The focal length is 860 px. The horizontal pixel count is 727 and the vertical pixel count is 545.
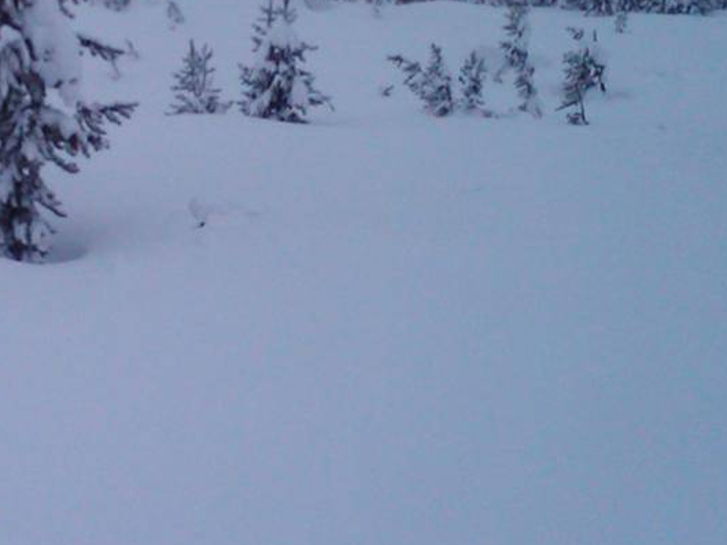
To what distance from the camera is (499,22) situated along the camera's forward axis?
5172 centimetres

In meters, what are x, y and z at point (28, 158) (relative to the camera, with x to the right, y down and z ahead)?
(-5.11, -1.73, 12.43)

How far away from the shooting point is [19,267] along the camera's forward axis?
966cm

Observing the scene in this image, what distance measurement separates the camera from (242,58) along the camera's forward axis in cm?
4276

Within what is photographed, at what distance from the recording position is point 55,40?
40.2 feet

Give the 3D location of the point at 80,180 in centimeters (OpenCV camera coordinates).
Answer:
(-563, -182, 1641)

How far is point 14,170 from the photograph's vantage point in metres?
12.3

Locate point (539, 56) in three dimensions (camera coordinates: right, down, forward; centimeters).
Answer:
(819, -1029, 4211)

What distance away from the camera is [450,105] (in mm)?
30750

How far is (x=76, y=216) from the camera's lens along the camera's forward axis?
1469cm

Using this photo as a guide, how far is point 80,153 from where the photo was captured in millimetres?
13461

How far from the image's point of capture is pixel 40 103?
1251 cm
